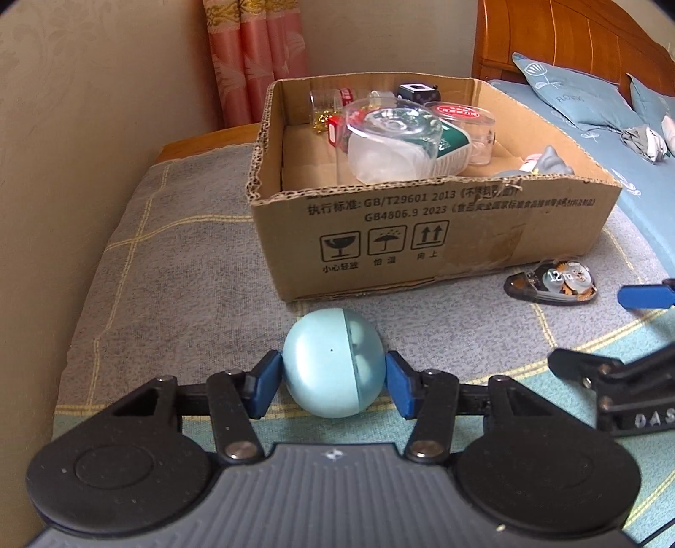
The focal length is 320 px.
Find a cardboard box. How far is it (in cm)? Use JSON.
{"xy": [443, 235], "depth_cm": 16.1}
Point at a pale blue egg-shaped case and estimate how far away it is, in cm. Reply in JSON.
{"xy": [333, 362], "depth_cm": 13.3}
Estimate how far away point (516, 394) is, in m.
0.08
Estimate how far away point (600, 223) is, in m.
0.17
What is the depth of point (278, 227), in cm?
14.0
